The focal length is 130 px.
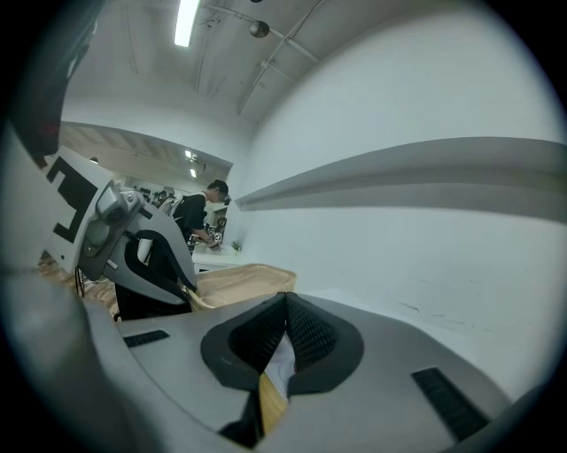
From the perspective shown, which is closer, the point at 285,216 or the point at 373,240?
the point at 373,240

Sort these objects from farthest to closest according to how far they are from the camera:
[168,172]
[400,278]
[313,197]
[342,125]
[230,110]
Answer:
[168,172] → [230,110] → [313,197] → [342,125] → [400,278]

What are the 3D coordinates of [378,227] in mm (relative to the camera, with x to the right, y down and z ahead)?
(371, 6, 467)

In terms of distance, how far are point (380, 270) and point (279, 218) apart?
2.680 ft

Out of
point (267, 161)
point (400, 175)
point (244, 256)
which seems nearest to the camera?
point (400, 175)

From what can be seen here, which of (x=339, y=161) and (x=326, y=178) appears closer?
(x=339, y=161)

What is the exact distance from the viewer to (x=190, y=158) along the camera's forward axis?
3567mm

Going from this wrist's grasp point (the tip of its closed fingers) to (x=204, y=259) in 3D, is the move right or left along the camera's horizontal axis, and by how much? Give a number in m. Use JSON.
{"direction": "left", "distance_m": 0.688}

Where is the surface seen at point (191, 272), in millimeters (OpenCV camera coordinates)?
(-110, 54, 135)

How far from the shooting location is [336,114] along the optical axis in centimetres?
58.5

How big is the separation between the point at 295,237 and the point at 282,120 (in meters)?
1.31

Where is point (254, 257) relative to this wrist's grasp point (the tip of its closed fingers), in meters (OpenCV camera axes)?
(-0.305, 0.266, 1.246)

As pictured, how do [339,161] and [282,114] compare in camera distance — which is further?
[282,114]

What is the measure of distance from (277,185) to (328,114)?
0.60m

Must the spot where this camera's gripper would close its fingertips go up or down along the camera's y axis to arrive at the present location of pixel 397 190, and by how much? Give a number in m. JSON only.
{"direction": "up", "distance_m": 0.192}

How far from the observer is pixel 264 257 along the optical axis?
1176mm

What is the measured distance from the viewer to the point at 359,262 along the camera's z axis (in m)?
0.51

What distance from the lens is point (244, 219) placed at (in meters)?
1.86

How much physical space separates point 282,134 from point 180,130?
1921 mm

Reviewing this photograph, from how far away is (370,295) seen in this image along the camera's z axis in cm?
43.1

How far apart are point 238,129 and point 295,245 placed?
2578mm

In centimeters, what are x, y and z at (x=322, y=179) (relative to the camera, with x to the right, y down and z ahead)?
(21.3, -26.5, 71.3)

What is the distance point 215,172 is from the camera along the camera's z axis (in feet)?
12.77

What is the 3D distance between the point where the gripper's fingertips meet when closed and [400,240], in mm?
507

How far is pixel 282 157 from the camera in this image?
0.99m

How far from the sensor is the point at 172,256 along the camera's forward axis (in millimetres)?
124

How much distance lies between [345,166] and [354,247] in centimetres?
35.4
